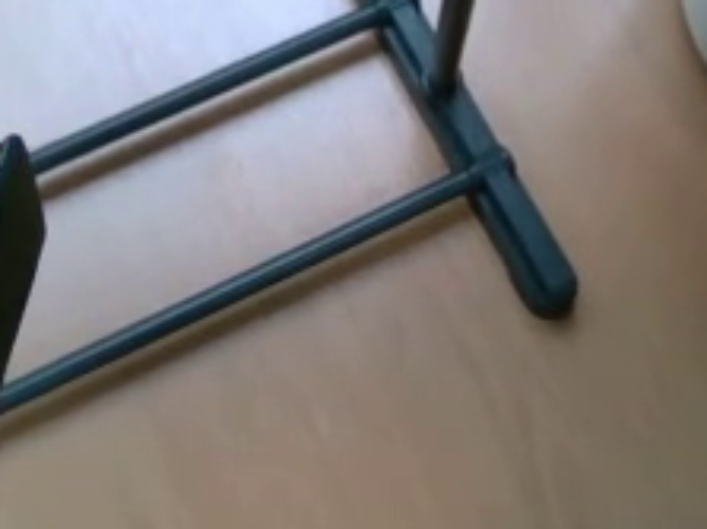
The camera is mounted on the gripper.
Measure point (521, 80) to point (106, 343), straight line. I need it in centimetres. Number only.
37.3
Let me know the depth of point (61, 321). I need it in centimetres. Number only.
75.0
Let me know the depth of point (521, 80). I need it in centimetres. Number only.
81.3
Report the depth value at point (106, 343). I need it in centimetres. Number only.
73.2
